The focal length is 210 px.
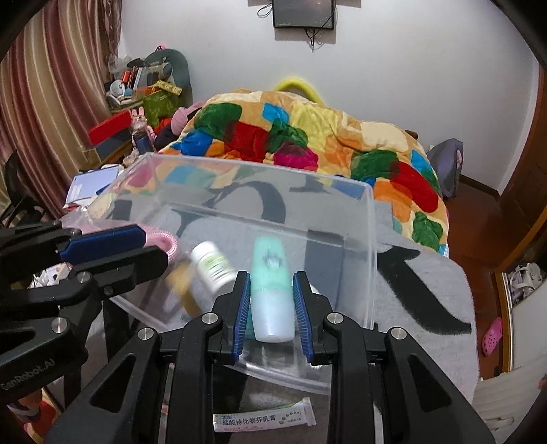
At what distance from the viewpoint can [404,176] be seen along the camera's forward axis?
471 millimetres

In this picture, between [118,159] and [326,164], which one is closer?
[326,164]

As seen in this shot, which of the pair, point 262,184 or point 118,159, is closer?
point 262,184

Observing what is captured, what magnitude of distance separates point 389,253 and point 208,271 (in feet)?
0.615

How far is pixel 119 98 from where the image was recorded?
3.919 feet

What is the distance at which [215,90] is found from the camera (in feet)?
4.707

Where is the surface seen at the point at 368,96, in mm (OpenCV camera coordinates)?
(716, -935, 1180)

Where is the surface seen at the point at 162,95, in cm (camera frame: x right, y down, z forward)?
(-81.5, -101.5, 124.0)

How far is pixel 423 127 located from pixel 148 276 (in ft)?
5.996

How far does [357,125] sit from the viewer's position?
2.099 ft

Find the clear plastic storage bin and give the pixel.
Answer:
(359,246)

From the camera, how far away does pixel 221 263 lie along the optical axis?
17.0 cm

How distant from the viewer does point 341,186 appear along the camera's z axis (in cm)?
17.5

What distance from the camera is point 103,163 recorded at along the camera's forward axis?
838 millimetres

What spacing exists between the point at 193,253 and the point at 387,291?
7.33 inches

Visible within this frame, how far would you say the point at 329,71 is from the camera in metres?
1.135

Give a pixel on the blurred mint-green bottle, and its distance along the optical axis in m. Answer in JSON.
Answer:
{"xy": [271, 293], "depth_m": 0.116}

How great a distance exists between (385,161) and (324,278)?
0.503 metres

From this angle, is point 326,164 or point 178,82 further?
point 178,82
